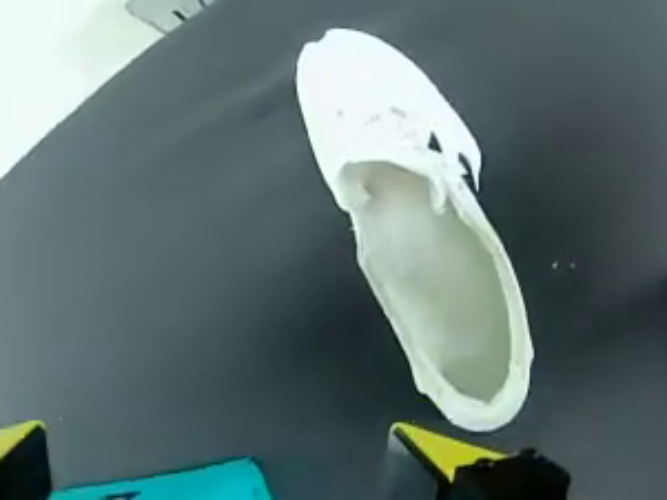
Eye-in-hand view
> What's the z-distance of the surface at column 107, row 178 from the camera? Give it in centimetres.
42.9 centimetres
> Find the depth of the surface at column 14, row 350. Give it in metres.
0.471 metres
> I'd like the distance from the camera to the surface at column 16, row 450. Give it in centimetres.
7.3 centimetres
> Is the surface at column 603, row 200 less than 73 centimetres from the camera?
Yep
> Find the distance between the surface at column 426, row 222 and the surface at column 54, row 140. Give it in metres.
0.432 metres
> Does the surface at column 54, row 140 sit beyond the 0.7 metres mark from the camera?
Nope
